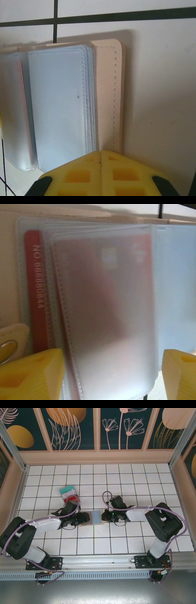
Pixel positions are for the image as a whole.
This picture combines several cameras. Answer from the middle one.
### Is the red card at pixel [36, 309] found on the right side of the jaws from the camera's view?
nope

